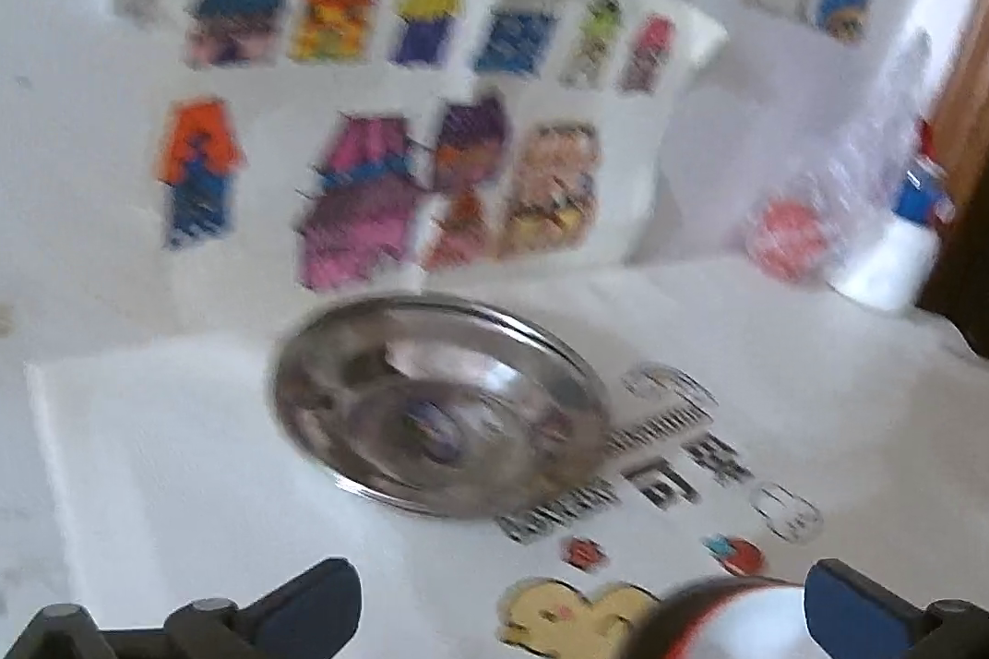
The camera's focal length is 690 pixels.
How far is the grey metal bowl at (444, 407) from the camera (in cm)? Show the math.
True span ≈ 16.2 cm
Opposite edges: (275, 373), (605, 439)
Apparent span = √((605 - 275)² + (439 - 373)²) = 337 px
Depth = focal length × true span / apparent span = 690 × 16.2 / 337 = 33.2 cm
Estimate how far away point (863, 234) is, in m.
0.59
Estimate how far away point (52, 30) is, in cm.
20.8
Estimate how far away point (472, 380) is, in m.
0.38
